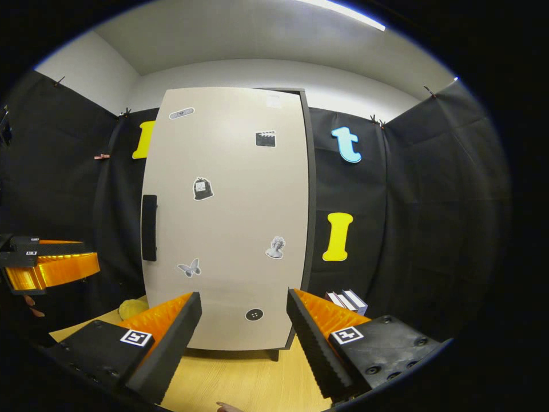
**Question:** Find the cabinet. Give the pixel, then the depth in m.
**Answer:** (225, 217), 0.34 m

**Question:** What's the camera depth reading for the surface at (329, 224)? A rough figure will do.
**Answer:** 0.95 m

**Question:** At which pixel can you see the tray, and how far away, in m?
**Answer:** not in this picture

